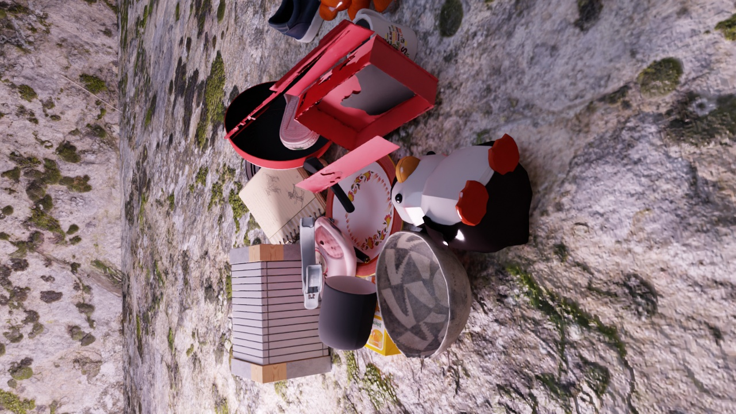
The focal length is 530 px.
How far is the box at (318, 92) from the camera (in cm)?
77.5
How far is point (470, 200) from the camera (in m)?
0.613
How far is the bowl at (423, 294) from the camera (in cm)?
73.6
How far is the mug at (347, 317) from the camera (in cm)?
84.1
